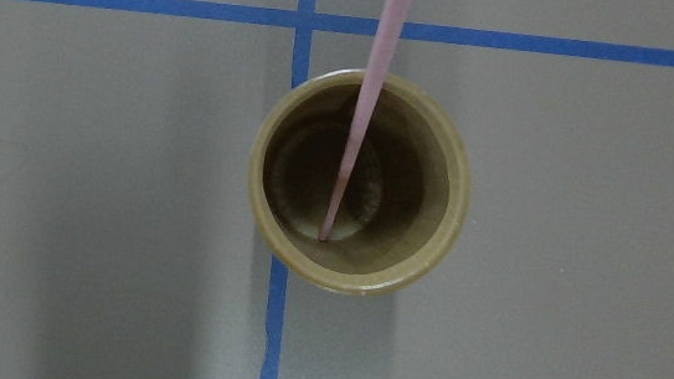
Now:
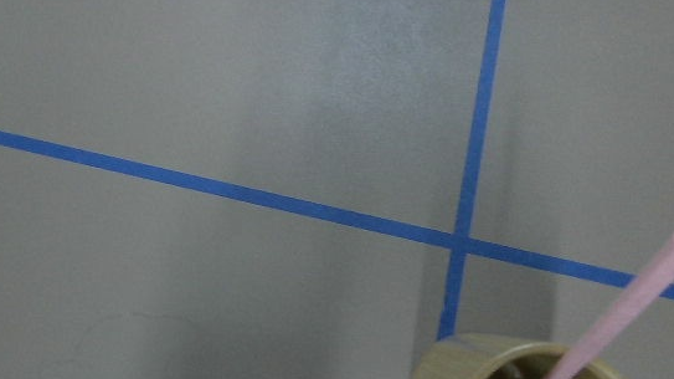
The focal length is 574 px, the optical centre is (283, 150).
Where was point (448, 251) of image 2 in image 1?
[293, 30]
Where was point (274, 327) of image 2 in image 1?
[113, 134]
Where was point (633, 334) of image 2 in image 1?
[487, 92]
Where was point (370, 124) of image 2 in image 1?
out of view
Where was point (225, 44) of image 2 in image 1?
out of view
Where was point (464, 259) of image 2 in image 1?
[311, 36]
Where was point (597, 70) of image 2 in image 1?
out of view
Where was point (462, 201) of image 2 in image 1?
out of view
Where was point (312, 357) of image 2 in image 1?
[157, 159]
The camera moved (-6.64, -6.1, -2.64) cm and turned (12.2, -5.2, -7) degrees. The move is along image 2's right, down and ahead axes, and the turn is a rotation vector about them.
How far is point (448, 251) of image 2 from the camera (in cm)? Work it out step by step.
Match in image 1: (293, 30)
Lens distortion: small
Corrected for the turn = (293, 30) rotated by (-12.2, 5.2, 7) degrees = (352, 159)
Shift in x = 352 - 448 = -96 px
Pixels from centre = 352 - 283 = 69 px
Depth = (focal length * move right - pixels from centre * move ahead) / shift = (574 * (-6.64) - 69 * (-2.64)) / (-96) = (-3811.36 - (-182.16)) / (-96) = -3629.2 / (-96) = 37.8 cm
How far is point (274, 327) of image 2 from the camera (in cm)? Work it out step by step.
Match in image 1: (113, 134)
Lens distortion: small
Corrected for the turn = (113, 134) rotated by (-12.2, 5.2, 7) degrees = (162, 239)
Shift in x = 162 - 274 = -112 px
Pixels from centre = 162 - 283 = -121 px
Depth = (focal length * move right - pixels from centre * move ahead) / shift = (574 * (-6.64) - (-121) * (-2.64)) / (-112) = (-3811.36 - 319.44) / (-112) = -4130.8 / (-112) = 36.9 cm
